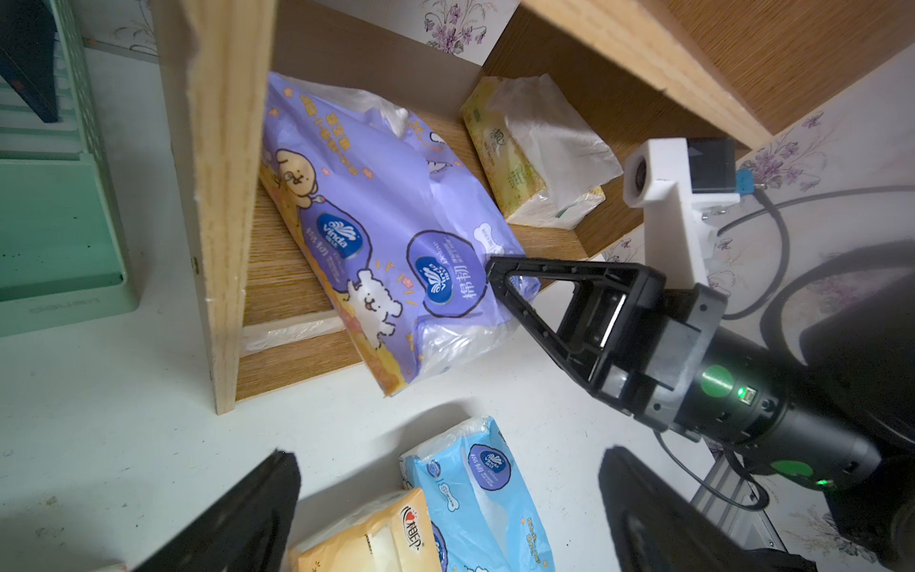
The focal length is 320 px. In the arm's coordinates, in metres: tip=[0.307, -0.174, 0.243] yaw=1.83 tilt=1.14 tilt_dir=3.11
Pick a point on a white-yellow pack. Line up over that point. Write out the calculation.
White-yellow pack: pixel (524, 153)
Going straight down, the gripper lands at: (303, 493)
Gap right in the picture ≈ 0.074 m
Gap up in the picture ≈ 0.206 m
Picture right, in the arm's axes = (cos(yaw), sin(yaw)) = (cos(1.83), sin(1.83)) = (-0.256, 0.967)
Picture up, in the arm's axes = (-sin(yaw), cos(yaw)) = (-0.967, -0.256)
Move = gap right × picture right + gap up × picture up = 0.074 × (-0.256, 0.967) + 0.206 × (-0.967, -0.256) = (-0.218, 0.019) m
Goal = tip + move = (0.307, -0.174) + (-0.218, 0.019) = (0.089, -0.155) m
Distance to move = √((-0.218)² + 0.019²) = 0.219 m
Lined up before the move (within 0.02 m)? 0.219 ≥ 0.02, so no
